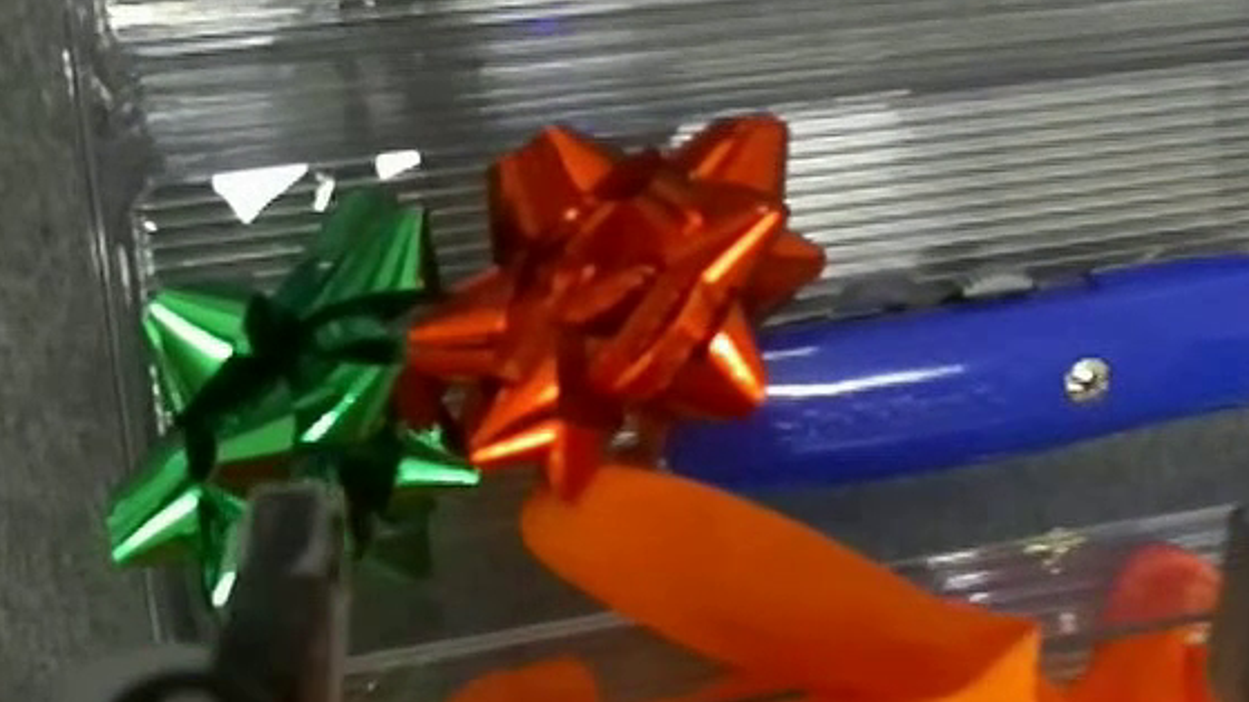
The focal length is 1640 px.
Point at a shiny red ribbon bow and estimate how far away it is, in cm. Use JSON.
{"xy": [590, 338], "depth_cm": 22.7}
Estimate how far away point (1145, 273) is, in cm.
27.8
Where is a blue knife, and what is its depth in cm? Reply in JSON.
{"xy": [919, 390], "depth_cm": 26.7}
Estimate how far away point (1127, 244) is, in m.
0.291
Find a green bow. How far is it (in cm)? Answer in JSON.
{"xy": [273, 361], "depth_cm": 21.6}
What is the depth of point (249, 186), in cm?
25.0
